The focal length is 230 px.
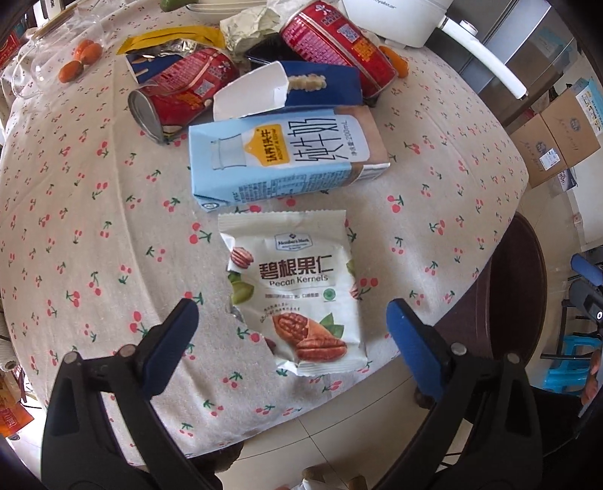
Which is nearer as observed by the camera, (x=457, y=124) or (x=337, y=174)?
(x=337, y=174)

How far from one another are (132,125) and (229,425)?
24.6 cm

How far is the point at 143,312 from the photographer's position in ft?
0.40

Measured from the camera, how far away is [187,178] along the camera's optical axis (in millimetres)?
149

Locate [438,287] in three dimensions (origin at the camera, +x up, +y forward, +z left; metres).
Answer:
(-0.037, 0.143, -0.108)

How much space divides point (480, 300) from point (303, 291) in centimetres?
21.8

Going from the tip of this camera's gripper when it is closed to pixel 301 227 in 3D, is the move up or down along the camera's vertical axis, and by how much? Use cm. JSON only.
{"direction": "up", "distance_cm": 4.0}

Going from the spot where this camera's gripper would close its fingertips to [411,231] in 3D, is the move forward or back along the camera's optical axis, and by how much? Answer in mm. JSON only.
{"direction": "forward", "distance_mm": 22}

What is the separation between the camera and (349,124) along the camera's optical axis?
0.427 ft

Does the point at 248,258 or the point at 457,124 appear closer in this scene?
the point at 248,258

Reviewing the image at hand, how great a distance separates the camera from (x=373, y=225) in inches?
6.08

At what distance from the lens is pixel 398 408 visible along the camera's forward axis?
1.338 ft

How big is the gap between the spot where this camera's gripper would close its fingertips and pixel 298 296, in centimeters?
0.5

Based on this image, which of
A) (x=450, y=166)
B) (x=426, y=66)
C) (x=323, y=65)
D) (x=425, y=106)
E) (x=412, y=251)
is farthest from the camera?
(x=426, y=66)

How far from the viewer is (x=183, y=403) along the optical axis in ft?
0.35

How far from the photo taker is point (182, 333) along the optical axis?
0.293 feet

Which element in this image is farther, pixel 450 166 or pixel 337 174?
pixel 450 166

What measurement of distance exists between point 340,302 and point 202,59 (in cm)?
20.5

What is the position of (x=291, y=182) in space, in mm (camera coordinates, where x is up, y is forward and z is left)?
(31, 128, 0)

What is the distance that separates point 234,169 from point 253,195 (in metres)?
0.02

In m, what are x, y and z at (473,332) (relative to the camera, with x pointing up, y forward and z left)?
(-0.114, 0.195, -0.217)

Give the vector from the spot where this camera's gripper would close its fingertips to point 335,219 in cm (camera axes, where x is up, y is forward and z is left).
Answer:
(4.6, 1.2, -2.8)

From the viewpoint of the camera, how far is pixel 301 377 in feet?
0.40

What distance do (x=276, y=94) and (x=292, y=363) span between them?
0.442 ft

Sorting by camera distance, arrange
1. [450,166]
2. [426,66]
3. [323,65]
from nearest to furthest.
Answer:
[323,65], [450,166], [426,66]

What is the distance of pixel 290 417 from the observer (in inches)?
5.51
